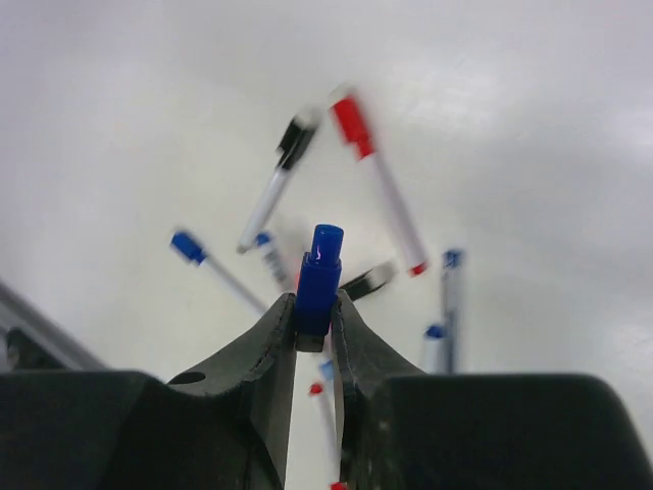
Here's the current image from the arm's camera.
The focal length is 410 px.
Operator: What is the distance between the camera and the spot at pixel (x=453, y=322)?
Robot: 22.0 centimetres.
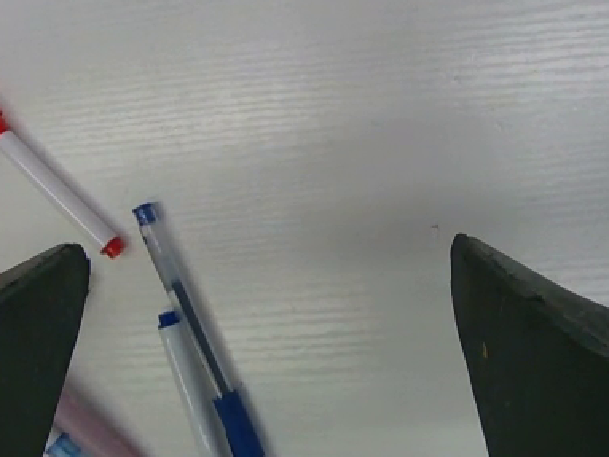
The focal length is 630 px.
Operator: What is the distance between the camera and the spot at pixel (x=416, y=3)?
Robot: 22.2 centimetres.
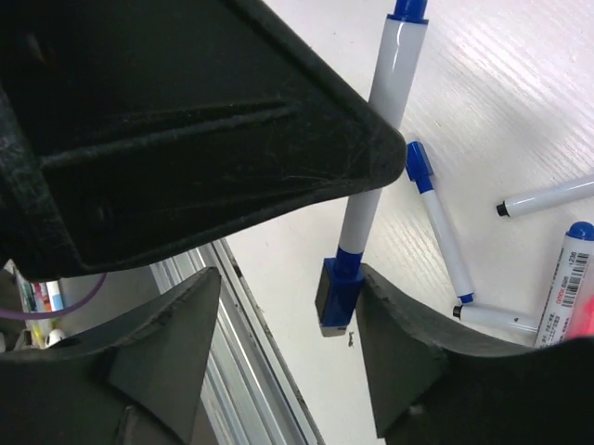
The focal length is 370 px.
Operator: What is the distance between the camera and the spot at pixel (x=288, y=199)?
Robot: 8.9 centimetres.
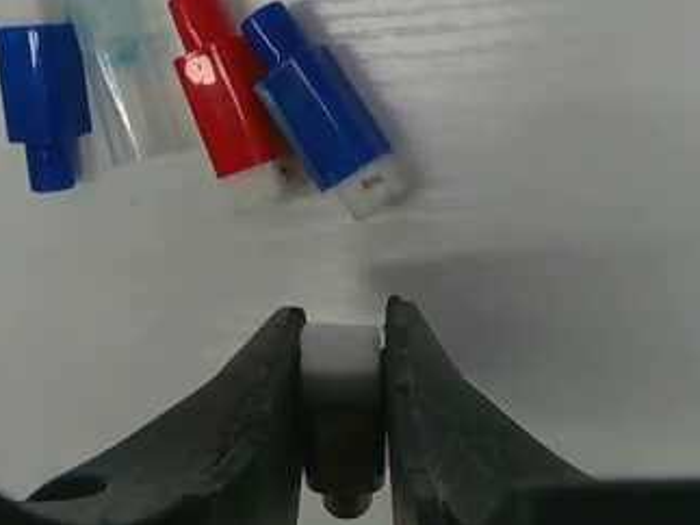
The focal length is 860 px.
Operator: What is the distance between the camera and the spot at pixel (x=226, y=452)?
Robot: 8.5 centimetres.
